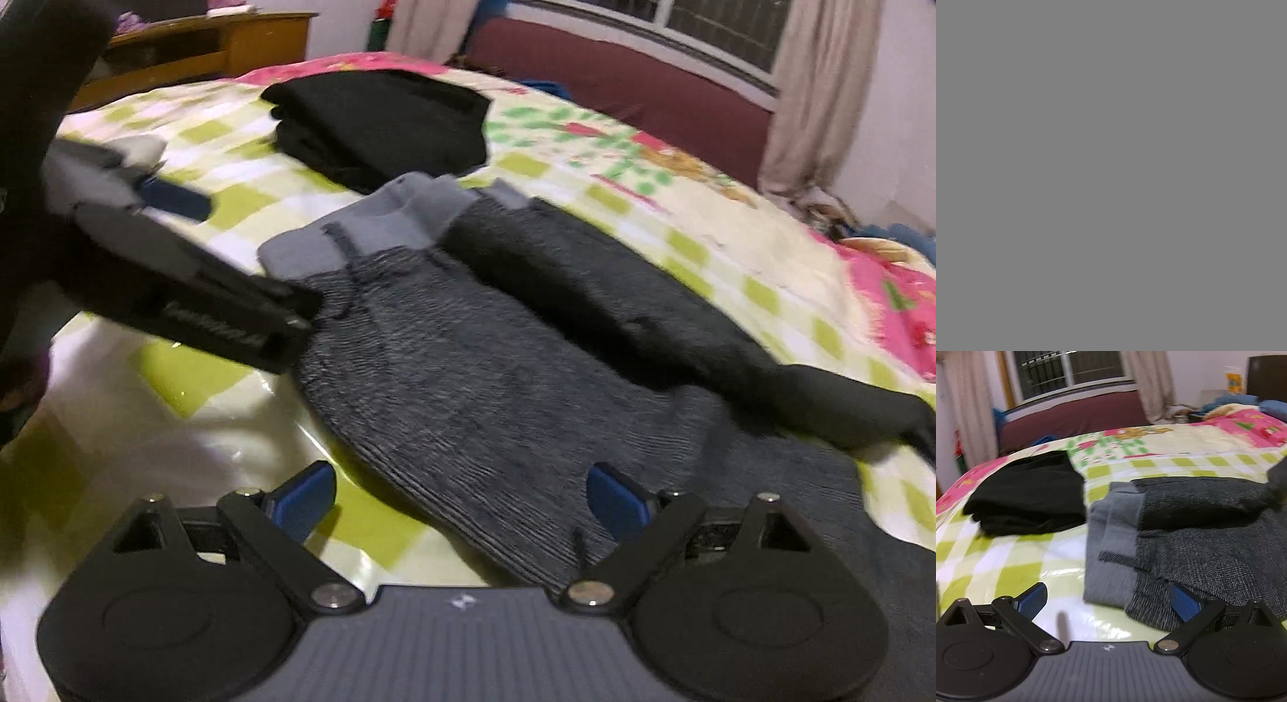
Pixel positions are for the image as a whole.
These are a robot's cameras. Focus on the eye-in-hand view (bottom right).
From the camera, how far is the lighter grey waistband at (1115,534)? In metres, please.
Looks like 0.239 metres.

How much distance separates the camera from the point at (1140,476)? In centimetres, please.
Roughly 41.6 centimetres.

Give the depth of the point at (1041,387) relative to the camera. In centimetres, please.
It's 187.0 centimetres away.

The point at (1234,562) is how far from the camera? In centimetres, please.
The camera is 18.7 centimetres from the point at (1234,562).

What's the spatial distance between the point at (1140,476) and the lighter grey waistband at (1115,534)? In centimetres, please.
approx 22.0 centimetres

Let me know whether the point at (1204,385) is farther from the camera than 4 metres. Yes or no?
No

